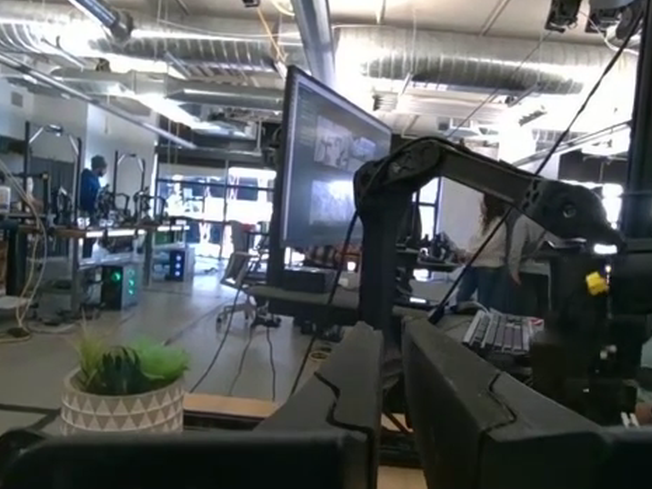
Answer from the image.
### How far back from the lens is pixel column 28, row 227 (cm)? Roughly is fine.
413 centimeters.

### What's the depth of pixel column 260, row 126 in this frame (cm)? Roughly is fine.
539 centimeters.

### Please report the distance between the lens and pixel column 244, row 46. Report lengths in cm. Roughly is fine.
404 centimeters.

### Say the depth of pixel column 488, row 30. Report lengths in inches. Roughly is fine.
144 inches.

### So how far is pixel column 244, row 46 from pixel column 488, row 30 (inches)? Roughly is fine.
82 inches.

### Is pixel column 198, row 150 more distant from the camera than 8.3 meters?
No.

